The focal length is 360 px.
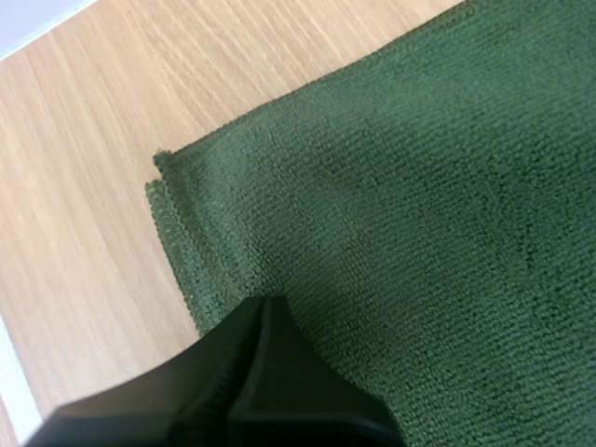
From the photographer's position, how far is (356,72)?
0.429ft

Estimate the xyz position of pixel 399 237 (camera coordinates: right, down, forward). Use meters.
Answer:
(0.032, 0.006, 0.123)

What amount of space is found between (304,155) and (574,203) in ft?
0.30

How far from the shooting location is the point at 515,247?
118 millimetres

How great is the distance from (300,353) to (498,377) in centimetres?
7.4

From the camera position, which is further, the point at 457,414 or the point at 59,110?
the point at 59,110

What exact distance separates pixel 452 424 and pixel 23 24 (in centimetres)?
21.5

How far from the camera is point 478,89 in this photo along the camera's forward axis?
12.3cm

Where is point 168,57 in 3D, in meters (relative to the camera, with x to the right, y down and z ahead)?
(-0.053, -0.064, 0.140)

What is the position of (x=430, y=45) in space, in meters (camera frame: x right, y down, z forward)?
(0.045, -0.063, 0.128)

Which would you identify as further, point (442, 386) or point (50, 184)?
point (50, 184)

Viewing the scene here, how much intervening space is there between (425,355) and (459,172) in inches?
2.43

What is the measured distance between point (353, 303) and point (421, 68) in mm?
86

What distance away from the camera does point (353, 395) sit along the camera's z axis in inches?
2.34

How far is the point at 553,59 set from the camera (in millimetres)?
122

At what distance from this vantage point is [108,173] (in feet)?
0.46

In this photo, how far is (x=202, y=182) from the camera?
0.440 ft

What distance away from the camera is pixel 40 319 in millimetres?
138

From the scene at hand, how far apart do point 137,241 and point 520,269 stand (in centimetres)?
13.5

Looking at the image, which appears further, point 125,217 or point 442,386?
point 125,217

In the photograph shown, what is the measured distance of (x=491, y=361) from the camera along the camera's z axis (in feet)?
0.38
